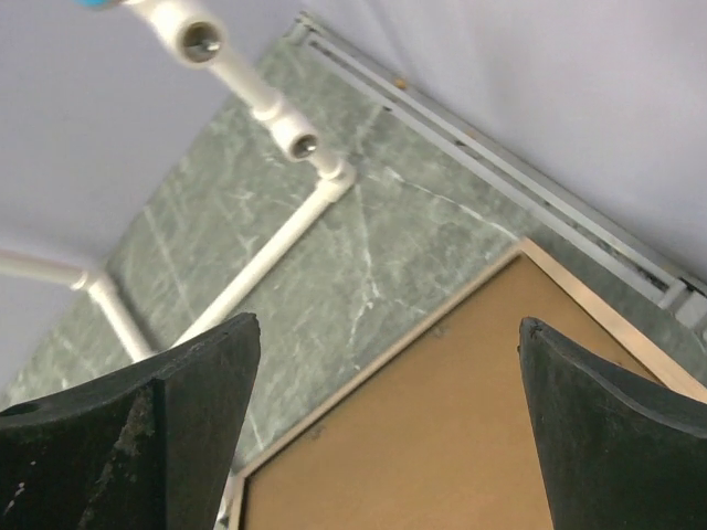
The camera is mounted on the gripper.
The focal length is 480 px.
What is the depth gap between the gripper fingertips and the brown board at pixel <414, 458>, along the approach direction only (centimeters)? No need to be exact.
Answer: About 7 cm along the axis.
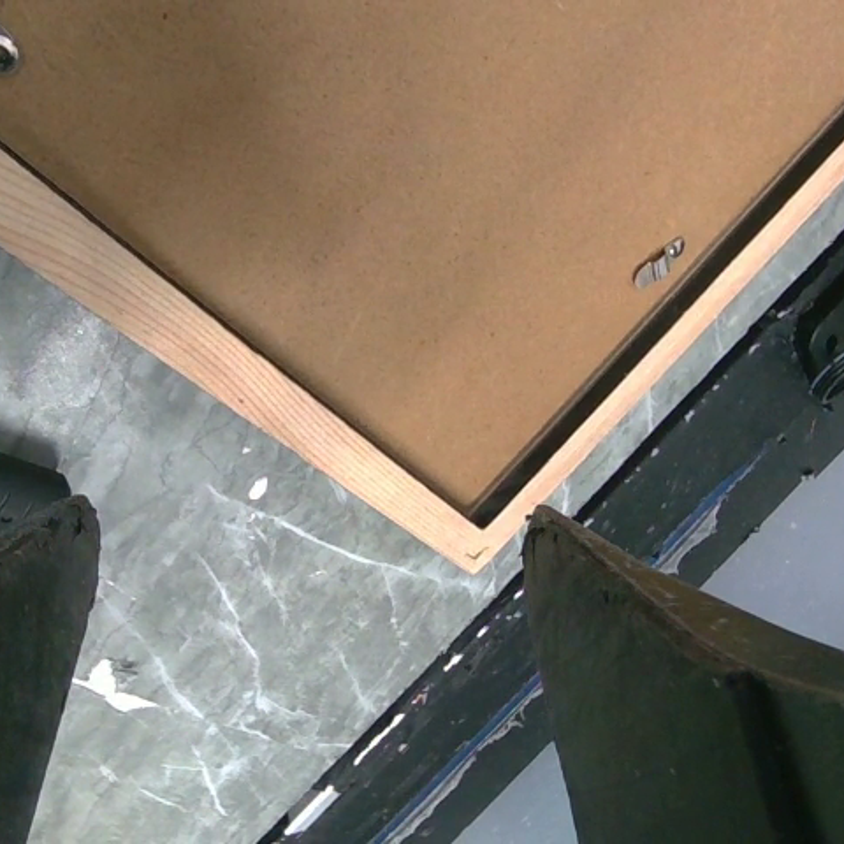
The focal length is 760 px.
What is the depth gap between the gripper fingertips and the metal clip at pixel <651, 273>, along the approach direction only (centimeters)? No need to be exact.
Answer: About 11 cm along the axis.
